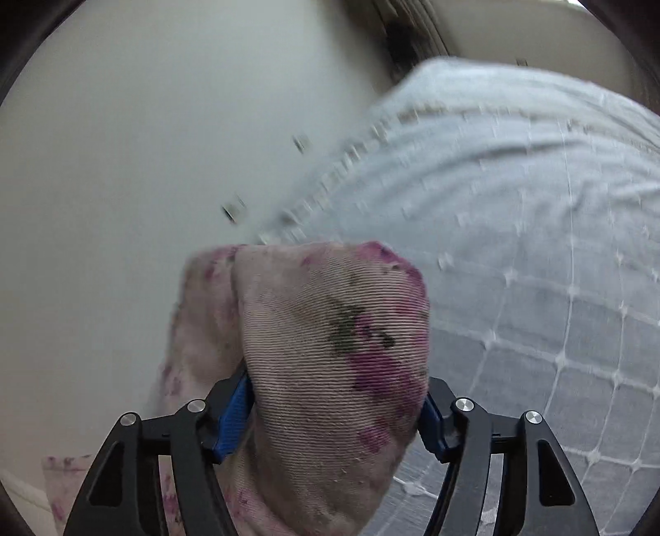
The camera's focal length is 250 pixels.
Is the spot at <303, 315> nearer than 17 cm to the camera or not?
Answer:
Yes.
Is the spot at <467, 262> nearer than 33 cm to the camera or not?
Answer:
Yes.
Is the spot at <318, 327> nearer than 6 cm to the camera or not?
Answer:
No.
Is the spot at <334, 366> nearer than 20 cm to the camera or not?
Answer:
Yes.
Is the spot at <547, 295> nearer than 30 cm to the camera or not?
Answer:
Yes.
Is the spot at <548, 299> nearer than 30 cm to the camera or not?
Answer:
Yes.
